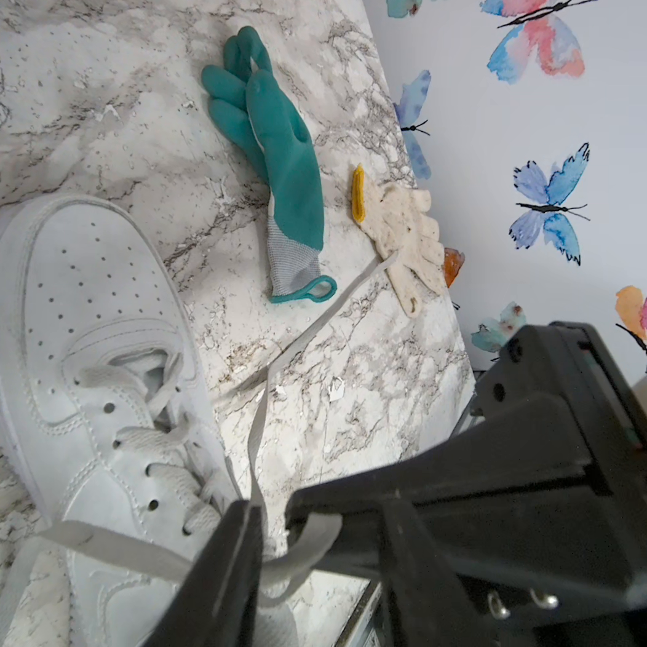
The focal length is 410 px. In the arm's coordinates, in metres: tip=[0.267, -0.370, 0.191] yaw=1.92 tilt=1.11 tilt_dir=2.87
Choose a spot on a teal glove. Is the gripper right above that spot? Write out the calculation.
Teal glove: pixel (280, 163)
Spot straight below the gripper: (122, 491)
Gap right in the picture: about 0.105 m
Gap up in the picture: about 0.204 m
Picture right, in the arm's axes = (cos(yaw), sin(yaw)) = (cos(1.92), sin(1.92)) = (-0.342, 0.940)
Picture up, in the arm's axes = (-sin(yaw), cos(yaw)) = (-0.940, -0.342)
Move = gap right * picture right + gap up * picture up = 0.105 * (-0.342, 0.940) + 0.204 * (-0.940, -0.342) = (-0.228, 0.029) m
Target = tip + move = (0.267, -0.370) + (-0.228, 0.029) = (0.039, -0.341) m
Distance to move = sqrt((-0.228)^2 + 0.029^2) = 0.230 m
Lined up (within 0.02 m)? 0.230 >= 0.02, so no
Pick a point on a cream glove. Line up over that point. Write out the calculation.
Cream glove: pixel (407, 236)
Spot straight below the gripper: (122, 491)
Gap right in the picture: about 0.342 m
Gap up in the picture: about 0.241 m
Picture right, in the arm's axes = (cos(yaw), sin(yaw)) = (cos(1.92), sin(1.92)) = (-0.342, 0.940)
Picture up, in the arm's axes = (-sin(yaw), cos(yaw)) = (-0.940, -0.342)
Move = gap right * picture right + gap up * picture up = 0.342 * (-0.342, 0.940) + 0.241 * (-0.940, -0.342) = (-0.344, 0.239) m
Target = tip + move = (0.267, -0.370) + (-0.344, 0.239) = (-0.077, -0.131) m
Distance to move = sqrt((-0.344)^2 + 0.239^2) = 0.419 m
Already lined up (within 0.02 m)? 0.419 >= 0.02, so no
